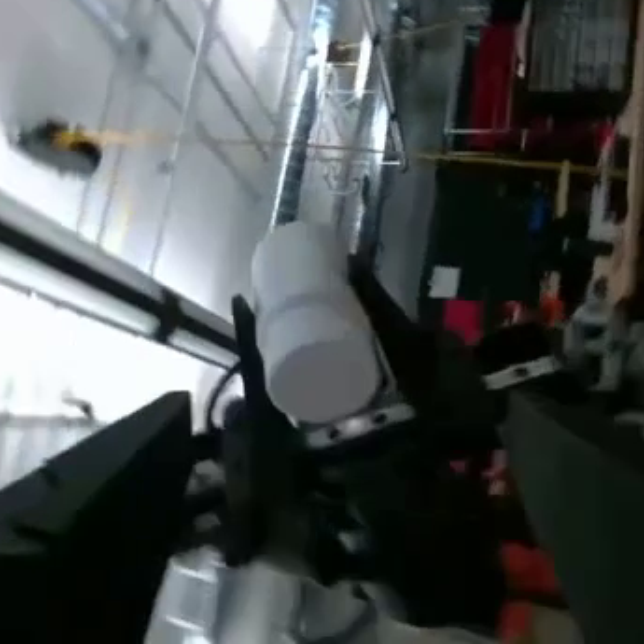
[request] In which direction and by how much should the end effector translate sideways to align with the bottle located at (308, 336)?
[reply] 0.004m left.
[request] How far forward until the jaws are level with the bottle located at (308, 336)?
[reply] 0.071m.
